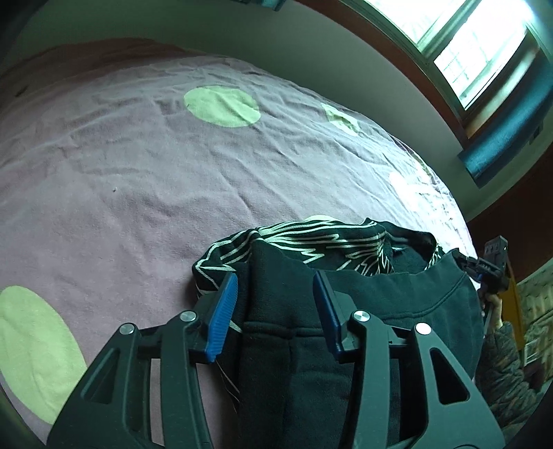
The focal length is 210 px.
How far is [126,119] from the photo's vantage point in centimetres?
16.8

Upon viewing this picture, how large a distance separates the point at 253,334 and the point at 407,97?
32.99 inches

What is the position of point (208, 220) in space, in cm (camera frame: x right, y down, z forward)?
(-5.4, -0.3, 16.7)

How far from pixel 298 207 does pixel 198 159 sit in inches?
4.44

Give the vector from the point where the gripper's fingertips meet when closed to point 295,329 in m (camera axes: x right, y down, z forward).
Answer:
(0.012, 0.028, -0.013)

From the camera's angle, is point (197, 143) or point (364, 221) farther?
point (364, 221)

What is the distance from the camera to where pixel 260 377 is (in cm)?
9.5

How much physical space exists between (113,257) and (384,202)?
364 mm

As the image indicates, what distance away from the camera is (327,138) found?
317 mm

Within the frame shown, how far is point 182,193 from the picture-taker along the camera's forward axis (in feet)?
0.547

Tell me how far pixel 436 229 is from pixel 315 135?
362 mm

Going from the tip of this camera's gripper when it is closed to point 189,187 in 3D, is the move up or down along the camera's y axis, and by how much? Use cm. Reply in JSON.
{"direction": "up", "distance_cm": 6.7}

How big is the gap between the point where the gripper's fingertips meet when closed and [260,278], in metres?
0.009

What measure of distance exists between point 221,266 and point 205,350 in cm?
8.3

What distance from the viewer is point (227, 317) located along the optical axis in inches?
3.55

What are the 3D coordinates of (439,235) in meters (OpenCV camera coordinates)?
(0.384, 0.025, 0.395)

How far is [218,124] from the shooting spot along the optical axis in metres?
0.225

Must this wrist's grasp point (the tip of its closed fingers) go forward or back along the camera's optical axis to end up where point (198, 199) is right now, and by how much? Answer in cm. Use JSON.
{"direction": "forward", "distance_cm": 4.1}

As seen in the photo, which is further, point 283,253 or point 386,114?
point 386,114

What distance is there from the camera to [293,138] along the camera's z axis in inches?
10.79

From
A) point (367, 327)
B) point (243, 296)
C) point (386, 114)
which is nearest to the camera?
point (367, 327)

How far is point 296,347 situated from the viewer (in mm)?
113

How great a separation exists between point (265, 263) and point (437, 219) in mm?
524

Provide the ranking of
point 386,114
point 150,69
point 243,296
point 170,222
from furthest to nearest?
point 386,114
point 150,69
point 170,222
point 243,296

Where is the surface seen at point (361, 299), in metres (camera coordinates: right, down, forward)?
(0.073, 0.064, 0.165)

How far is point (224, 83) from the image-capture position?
27.2 centimetres

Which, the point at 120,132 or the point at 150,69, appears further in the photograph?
the point at 150,69
